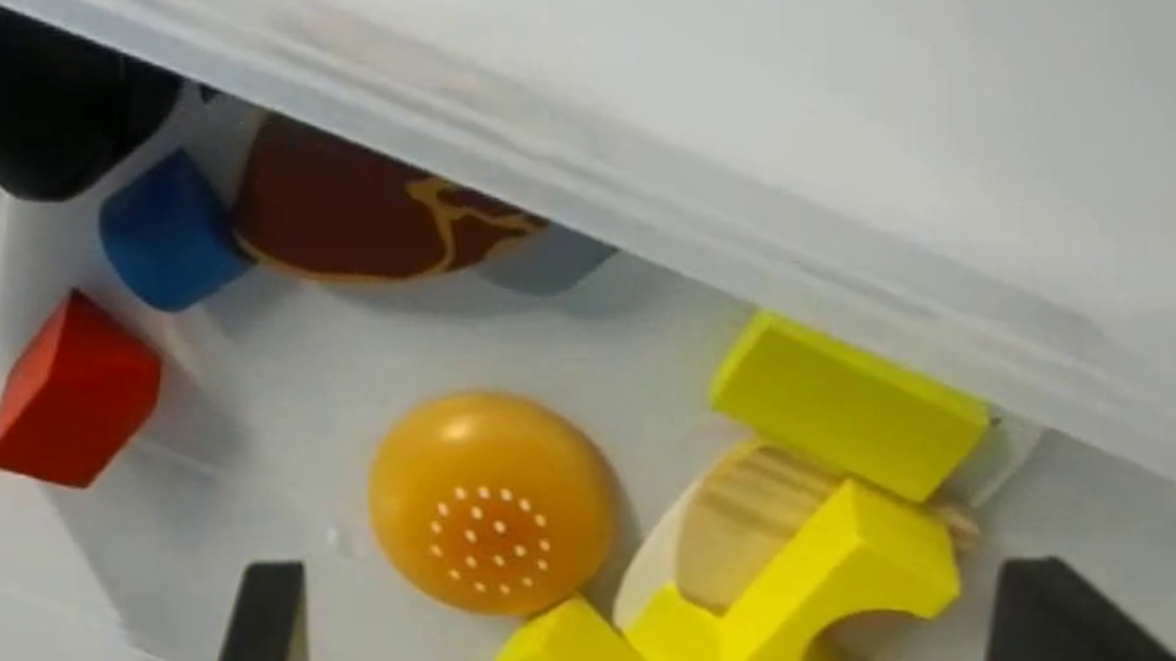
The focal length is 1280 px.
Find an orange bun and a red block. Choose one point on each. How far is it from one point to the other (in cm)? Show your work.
Orange bun: at (489, 503), depth ≈ 35.1 cm
Red block: at (77, 390), depth ≈ 34.1 cm
Offset across the image ≈ 11.5 cm
Depth offset = 35.1 − 34.1 = 1.0 cm
Distance = √(offset across the image² + depth offset²) = √(11.5² + 1.0²) = 11.5 cm
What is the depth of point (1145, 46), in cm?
27.7
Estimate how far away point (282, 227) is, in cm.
31.8
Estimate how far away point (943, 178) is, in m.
0.301
